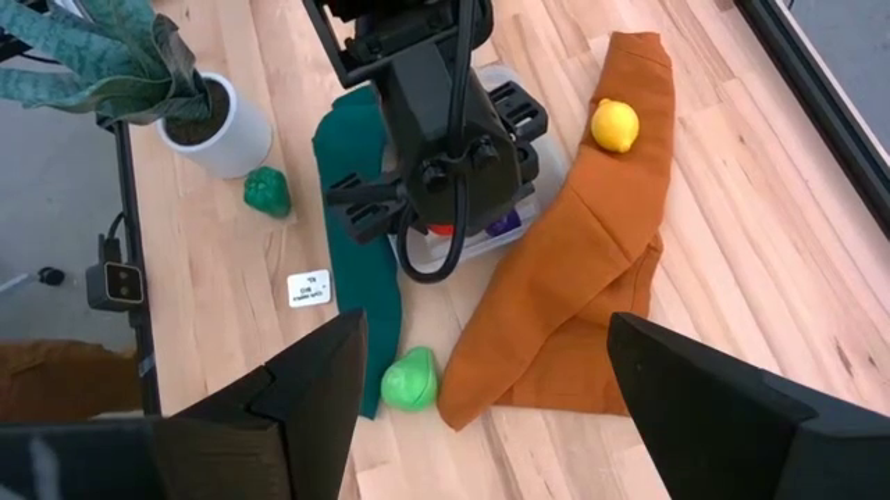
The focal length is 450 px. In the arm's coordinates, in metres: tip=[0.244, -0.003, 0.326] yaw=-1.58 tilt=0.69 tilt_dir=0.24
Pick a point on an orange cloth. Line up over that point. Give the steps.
Orange cloth: pixel (573, 275)
Where the gripper would land: (524, 380)
Gap right in the image ≈ 0.048 m
Gap up in the image ≈ 0.085 m
Image right, in the arm's axes = (cos(yaw), sin(yaw)) = (cos(-1.58), sin(-1.58)) = (-0.009, -1.000)
Image up, in the arm's axes = (-sin(yaw), cos(yaw)) = (1.000, -0.009)
Move = gap right · image right + gap up · image up = 0.048 · (-0.009, -1.000) + 0.085 · (1.000, -0.009) = (0.085, -0.049) m
Target = tip + move = (0.244, -0.003) + (0.085, -0.049) = (0.329, -0.052) m
Length of the move = √(0.085² + (-0.049)²) = 0.098 m
Lined up already (within 0.02 m)? 0.098 ≥ 0.02, so no
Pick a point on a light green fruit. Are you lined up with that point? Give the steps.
Light green fruit: pixel (409, 386)
Where the gripper would land: (524, 380)
Gap right in the image ≈ -0.100 m
Gap up in the image ≈ -0.006 m
Image right, in the arm's axes = (cos(yaw), sin(yaw)) = (cos(-1.58), sin(-1.58)) = (-0.009, -1.000)
Image up, in the arm's axes = (-sin(yaw), cos(yaw)) = (1.000, -0.009)
Move = gap right · image right + gap up · image up = -0.100 · (-0.009, -1.000) + (-0.006) · (1.000, -0.009) = (-0.005, 0.100) m
Target = tip + move = (0.244, -0.003) + (-0.005, 0.100) = (0.239, 0.097) m
Length of the move = √((-0.005)² + 0.100²) = 0.100 m
Lined up (within 0.02 m)? 0.100 ≥ 0.02, so no
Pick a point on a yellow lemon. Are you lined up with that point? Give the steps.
Yellow lemon: pixel (616, 120)
Where the gripper would land: (524, 380)
Gap right in the image ≈ 0.102 m
Gap up in the image ≈ 0.240 m
Image right, in the arm's axes = (cos(yaw), sin(yaw)) = (cos(-1.58), sin(-1.58)) = (-0.009, -1.000)
Image up, in the arm's axes = (-sin(yaw), cos(yaw)) = (1.000, -0.009)
Move = gap right · image right + gap up · image up = 0.102 · (-0.009, -1.000) + 0.240 · (1.000, -0.009) = (0.239, -0.104) m
Target = tip + move = (0.244, -0.003) + (0.239, -0.104) = (0.483, -0.107) m
Length of the move = √(0.239² + (-0.104)²) = 0.261 m
Lined up (within 0.02 m)? 0.261 ≥ 0.02, so no
